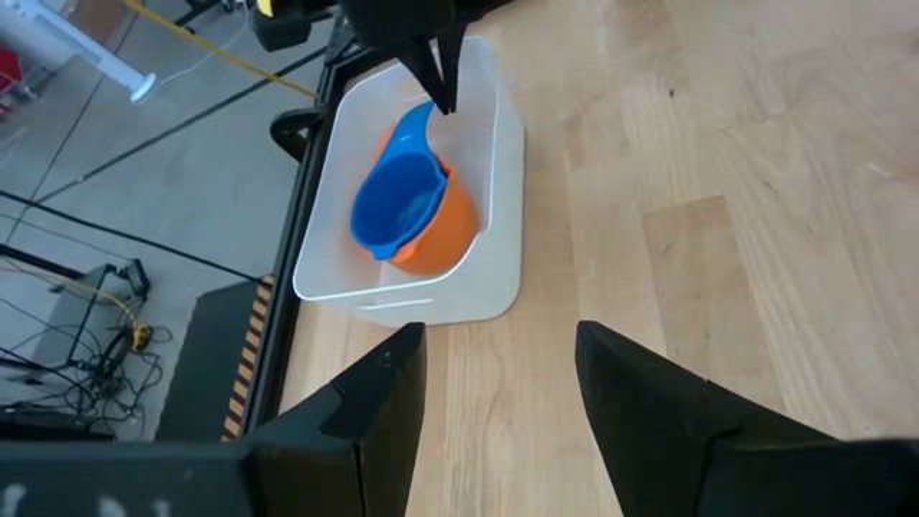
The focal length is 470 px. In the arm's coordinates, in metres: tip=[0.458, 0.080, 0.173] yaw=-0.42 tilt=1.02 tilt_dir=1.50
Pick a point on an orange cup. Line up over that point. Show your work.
Orange cup: pixel (445, 237)
Going straight down, the gripper lands at: (647, 462)
Offset right in the picture ≈ -0.095 m
Offset up in the picture ≈ 0.144 m
Picture right, in the arm's axes = (cos(yaw), sin(yaw)) = (cos(-0.42), sin(-0.42)) = (0.913, -0.408)
Picture up, in the arm's axes = (-sin(yaw), cos(yaw)) = (0.408, 0.913)
Move = offset right × picture right + offset up × picture up = -0.095 × (0.913, -0.408) + 0.144 × (0.408, 0.913) = (-0.028, 0.170) m
New position = tip + move = (0.458, 0.080) + (-0.028, 0.170) = (0.430, 0.250) m
Length of the move = √((-0.028)² + 0.170²) = 0.172 m
Lined up before the move (within 0.02 m)? 0.172 ≥ 0.02, so no
